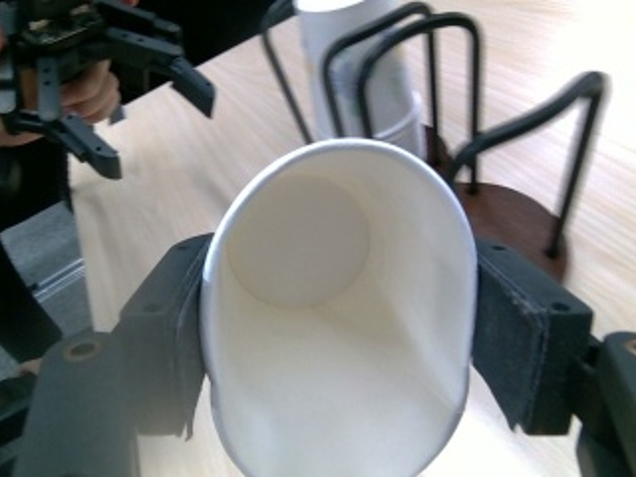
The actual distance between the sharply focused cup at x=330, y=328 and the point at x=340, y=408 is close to 36 millimetres.
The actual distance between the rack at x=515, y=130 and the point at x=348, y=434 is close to 106 millimetres.
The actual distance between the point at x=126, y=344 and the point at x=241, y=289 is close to 75 millimetres.
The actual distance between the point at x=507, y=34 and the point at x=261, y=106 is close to 247 millimetres.
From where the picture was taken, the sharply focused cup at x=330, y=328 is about 134 millimetres away.
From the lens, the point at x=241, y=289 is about 142 millimetres away.
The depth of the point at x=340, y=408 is 99 millimetres.
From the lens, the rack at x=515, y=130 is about 140 millimetres away.
